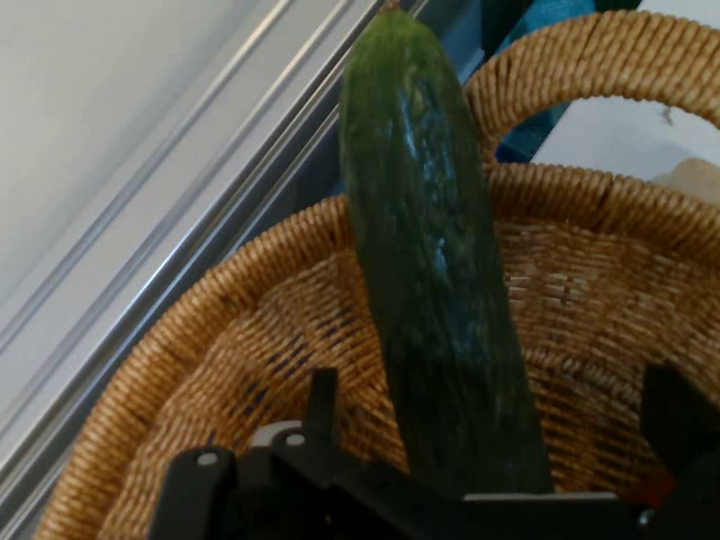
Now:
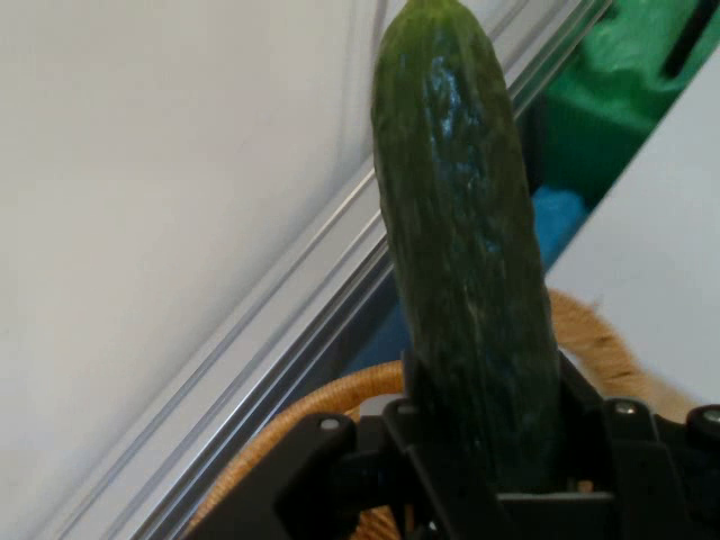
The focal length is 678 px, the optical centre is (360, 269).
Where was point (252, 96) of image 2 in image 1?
out of view
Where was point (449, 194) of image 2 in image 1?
moved
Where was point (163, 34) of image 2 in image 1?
out of view
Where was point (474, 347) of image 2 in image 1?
moved
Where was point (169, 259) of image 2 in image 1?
[45, 41]
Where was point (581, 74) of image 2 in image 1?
out of view
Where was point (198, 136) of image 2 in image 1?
out of view
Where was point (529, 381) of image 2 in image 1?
moved
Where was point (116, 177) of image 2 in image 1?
out of view
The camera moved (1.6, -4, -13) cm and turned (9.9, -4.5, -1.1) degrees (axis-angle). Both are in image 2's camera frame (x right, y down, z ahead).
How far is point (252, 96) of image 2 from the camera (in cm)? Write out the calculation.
Match in image 1: out of view, so can't triangulate
Depth by eye ≈ 42.5 cm
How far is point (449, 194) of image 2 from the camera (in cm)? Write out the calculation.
Match in image 1: it moved, so can't triangulate
Depth by eye ≈ 13.7 cm
